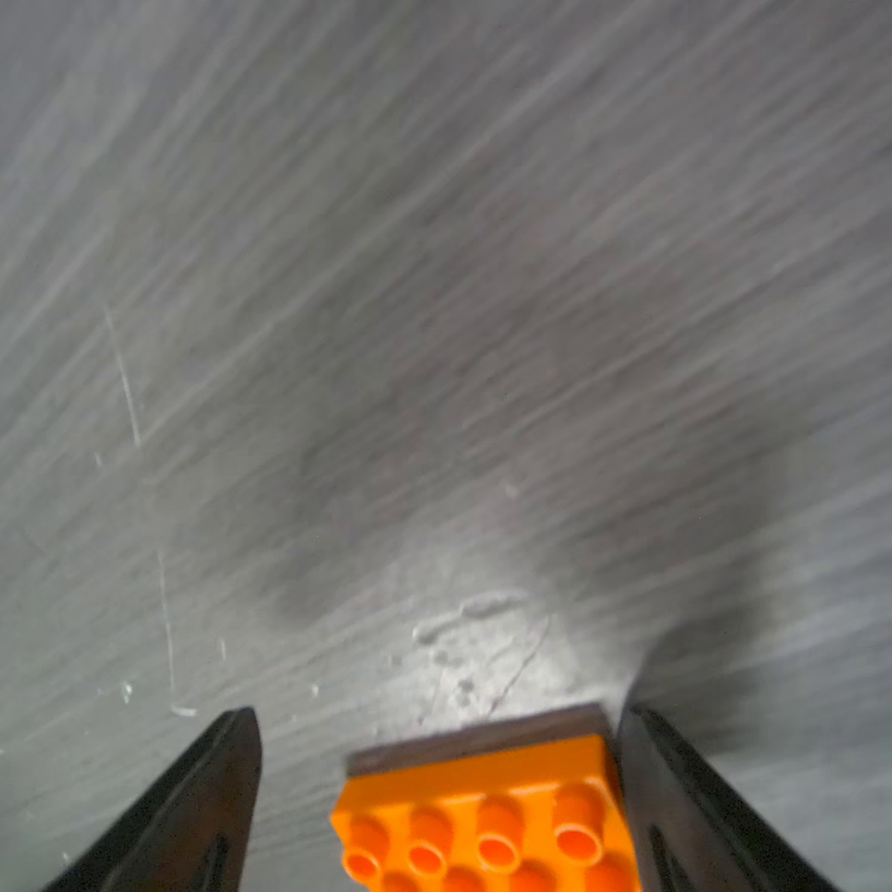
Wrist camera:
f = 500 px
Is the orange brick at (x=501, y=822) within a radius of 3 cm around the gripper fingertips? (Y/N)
Y

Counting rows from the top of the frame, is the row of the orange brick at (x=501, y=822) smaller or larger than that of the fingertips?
larger

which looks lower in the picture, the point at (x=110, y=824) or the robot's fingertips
the point at (x=110, y=824)

